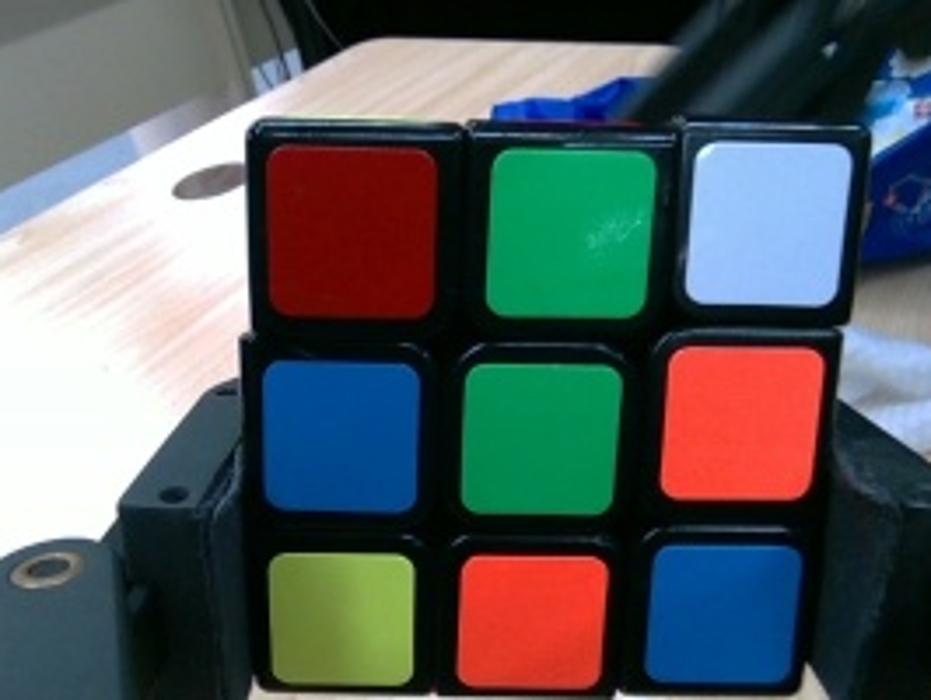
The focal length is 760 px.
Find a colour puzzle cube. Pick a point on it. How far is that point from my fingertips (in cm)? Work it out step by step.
Where the fingertips would meet: at (497, 426), depth ~ 11.2 cm
Colour puzzle cube: at (551, 295), depth ~ 7.7 cm
Ahead = object depth - fingertip depth = 7.7 - 11.2 = -3.5 cm
Right of the fingertips ~ 0.3 cm
Down from the fingertips ~ -1.4 cm
Total distance = sqrt(ahead**2 + right**2 + down**2) = sqrt((-3.5)**2 + 0.3**2 + (-1.4)**2) = 3.8 cm
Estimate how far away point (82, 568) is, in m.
0.071
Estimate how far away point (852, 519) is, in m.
0.077
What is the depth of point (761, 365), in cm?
7.8
